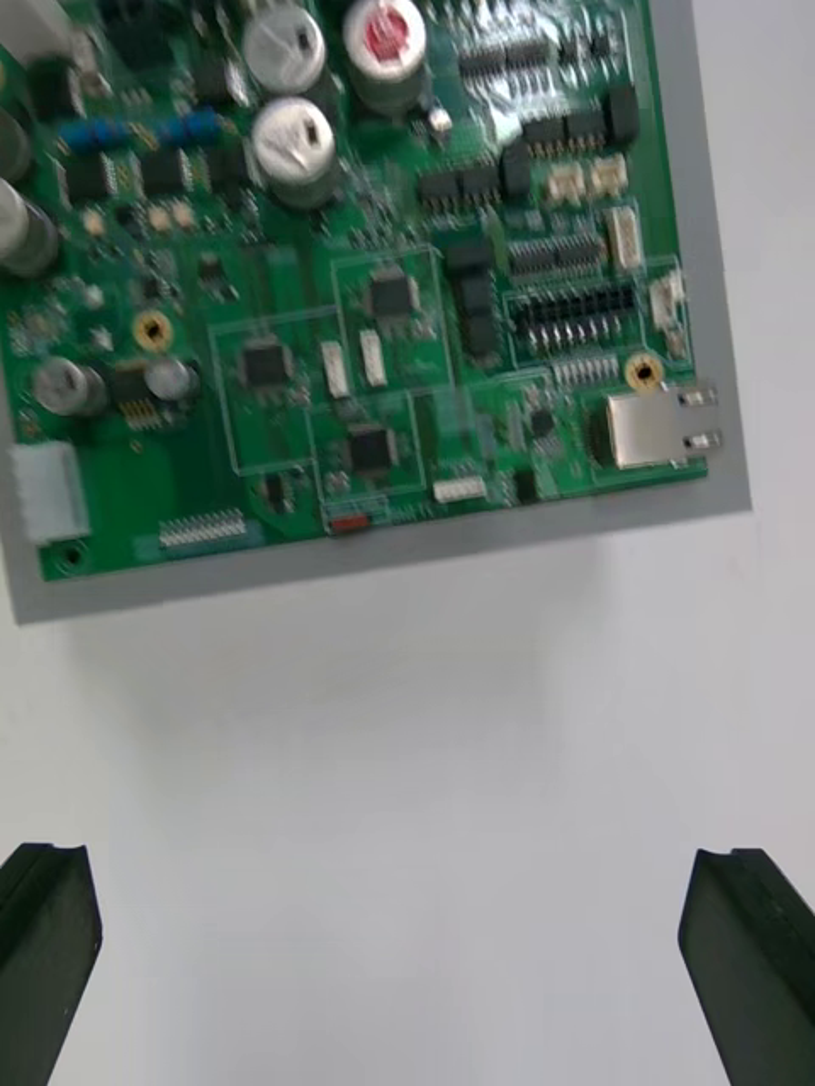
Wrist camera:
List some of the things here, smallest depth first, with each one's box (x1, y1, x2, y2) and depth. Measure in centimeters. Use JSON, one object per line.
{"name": "green circuit board", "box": [0, 0, 717, 580], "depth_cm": 16.0}
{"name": "gray flat tray", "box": [0, 0, 750, 624], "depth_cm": 16.7}

